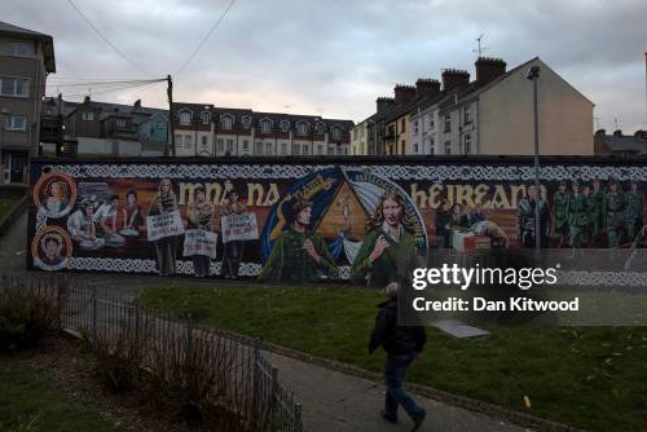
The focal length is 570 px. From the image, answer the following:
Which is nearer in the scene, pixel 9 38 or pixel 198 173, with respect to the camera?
pixel 198 173

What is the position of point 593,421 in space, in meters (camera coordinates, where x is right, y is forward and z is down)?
(3.25, 6.89, 2.47)

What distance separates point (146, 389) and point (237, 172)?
13129 mm

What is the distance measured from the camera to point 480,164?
1836cm

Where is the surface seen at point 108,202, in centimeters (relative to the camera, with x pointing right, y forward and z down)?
(-774, 2037, -49)

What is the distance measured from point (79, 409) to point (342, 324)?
5482 mm

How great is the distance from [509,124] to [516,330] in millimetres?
37281

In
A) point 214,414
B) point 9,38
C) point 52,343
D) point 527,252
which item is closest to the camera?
point 214,414

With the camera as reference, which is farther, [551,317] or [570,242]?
[570,242]

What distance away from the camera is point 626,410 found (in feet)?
23.4

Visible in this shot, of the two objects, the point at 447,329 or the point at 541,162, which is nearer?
the point at 447,329

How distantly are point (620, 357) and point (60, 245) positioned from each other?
1837cm

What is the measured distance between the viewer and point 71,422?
6651 mm

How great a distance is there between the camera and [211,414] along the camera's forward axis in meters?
6.19

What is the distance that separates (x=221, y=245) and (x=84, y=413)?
12.7 m

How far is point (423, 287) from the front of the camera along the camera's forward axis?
11171 millimetres

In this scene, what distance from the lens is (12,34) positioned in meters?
43.5

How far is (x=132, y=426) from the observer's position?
661 centimetres

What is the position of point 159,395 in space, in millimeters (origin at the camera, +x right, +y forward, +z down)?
(-1949, 6822, 2132)

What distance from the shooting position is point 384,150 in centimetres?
6639

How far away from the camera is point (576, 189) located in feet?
59.2

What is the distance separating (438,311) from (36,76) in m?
43.9

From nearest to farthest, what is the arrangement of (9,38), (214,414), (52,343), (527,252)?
(214,414) → (52,343) → (527,252) → (9,38)
